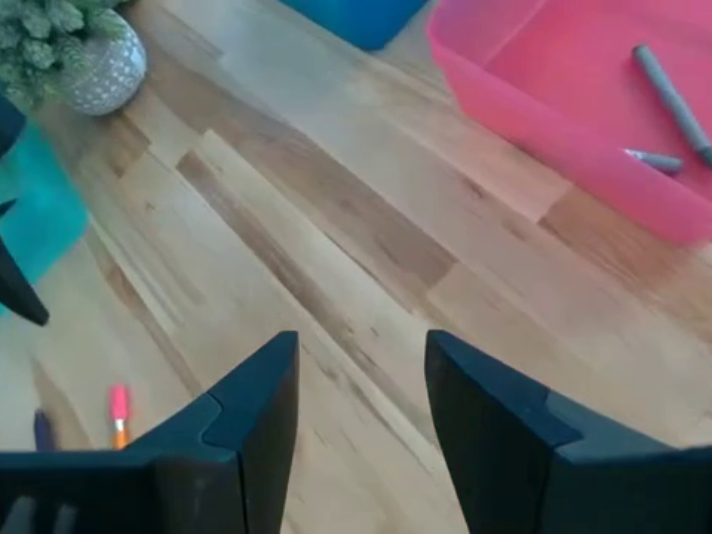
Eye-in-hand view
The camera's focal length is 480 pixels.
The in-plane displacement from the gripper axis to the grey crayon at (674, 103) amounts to 7 inches to the right and 2 inches up.
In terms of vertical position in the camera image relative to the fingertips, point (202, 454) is further down.
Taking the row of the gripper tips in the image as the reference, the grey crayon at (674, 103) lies above it.
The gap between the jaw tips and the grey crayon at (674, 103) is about 10 inches.
